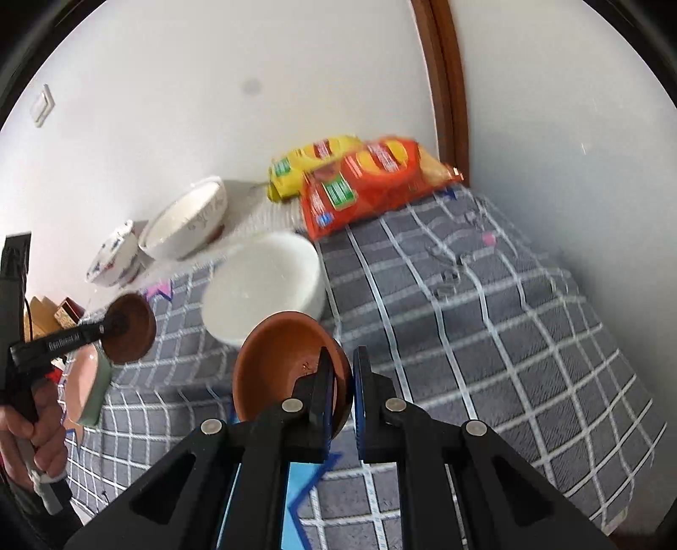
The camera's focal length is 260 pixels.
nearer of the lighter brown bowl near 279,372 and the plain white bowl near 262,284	lighter brown bowl
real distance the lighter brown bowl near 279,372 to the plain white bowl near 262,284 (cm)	15.1
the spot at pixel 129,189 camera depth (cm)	40.8
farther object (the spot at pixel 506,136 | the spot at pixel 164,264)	spot at pixel 164,264
